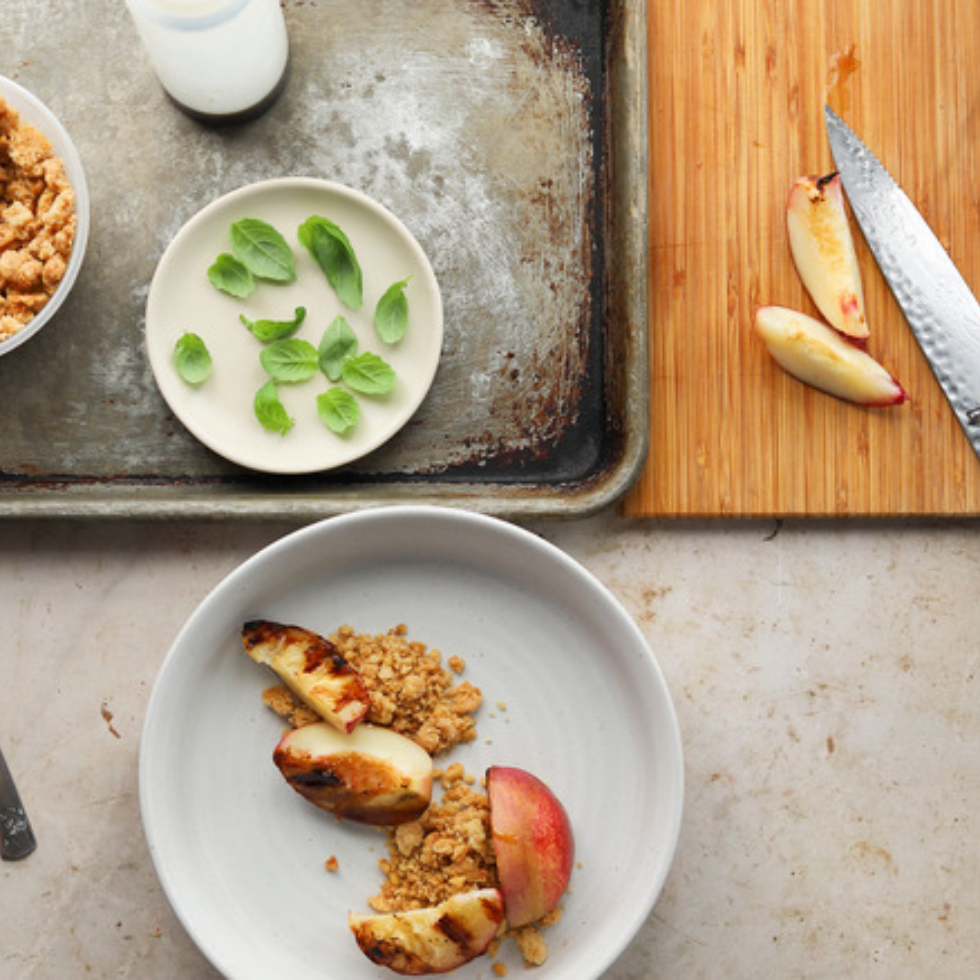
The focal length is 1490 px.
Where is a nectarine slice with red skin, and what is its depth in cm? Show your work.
Location: (826, 253)
Edges: (806, 177), (858, 341)
Size in the image = √((858 - 806)² + (341 - 177)²) = 172 px
Physical size ≈ 6.7 cm
Distance = focal length · physical size / size in the image = 1490 · 6.7 / 172 = 58.0 cm
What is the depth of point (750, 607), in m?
0.599
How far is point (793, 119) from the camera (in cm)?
59.4
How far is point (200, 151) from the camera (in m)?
0.595
